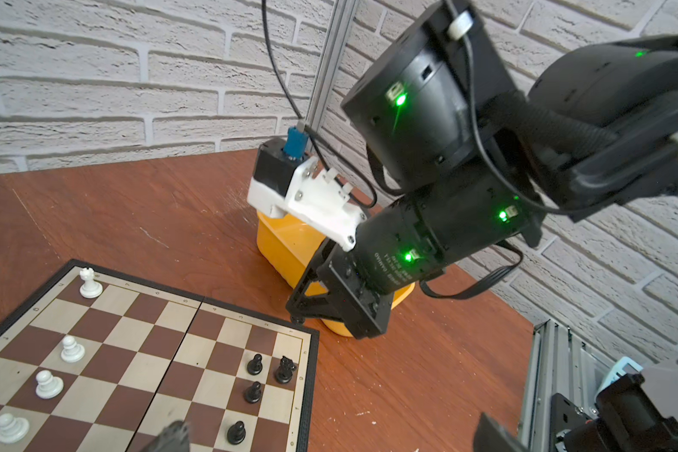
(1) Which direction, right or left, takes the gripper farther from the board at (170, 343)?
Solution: right
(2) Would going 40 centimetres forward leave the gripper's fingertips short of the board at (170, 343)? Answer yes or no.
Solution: no
